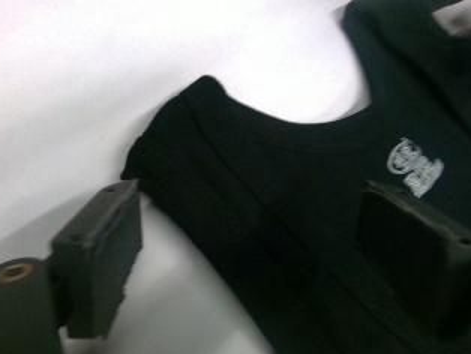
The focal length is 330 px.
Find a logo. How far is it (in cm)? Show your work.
Pixel: (419, 167)
Endpoints: (391, 150), (434, 182)
Apparent span = sqrt((434 - 391)**2 + (182 - 150)**2) = 54 px
Real span ~ 2.5 cm
Depth = focal length * real span / apparent span = 330 * 2.5 / 54 = 15.3 cm
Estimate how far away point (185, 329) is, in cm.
10.0
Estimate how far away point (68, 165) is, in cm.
11.1
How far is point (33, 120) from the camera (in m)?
0.11
